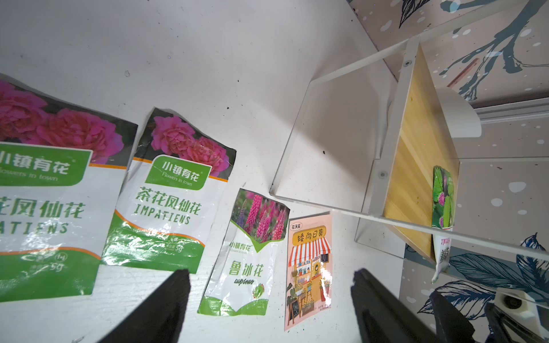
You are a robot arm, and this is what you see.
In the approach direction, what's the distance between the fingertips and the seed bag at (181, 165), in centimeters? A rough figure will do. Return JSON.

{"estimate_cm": 13}

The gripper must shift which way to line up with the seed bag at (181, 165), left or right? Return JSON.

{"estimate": "left"}

